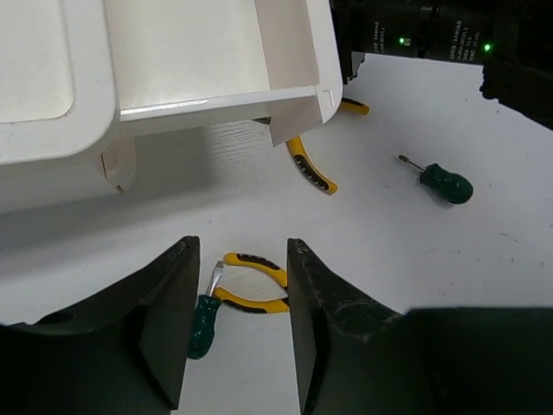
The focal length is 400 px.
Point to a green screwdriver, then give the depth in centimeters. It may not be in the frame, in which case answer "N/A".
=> x=203, y=325, 38.2 cm
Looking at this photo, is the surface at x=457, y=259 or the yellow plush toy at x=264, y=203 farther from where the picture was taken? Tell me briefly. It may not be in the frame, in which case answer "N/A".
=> N/A
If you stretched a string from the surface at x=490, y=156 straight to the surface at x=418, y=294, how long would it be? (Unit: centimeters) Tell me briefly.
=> My estimate is 20.7 cm.
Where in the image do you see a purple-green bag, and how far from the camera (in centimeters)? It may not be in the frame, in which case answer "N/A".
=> N/A
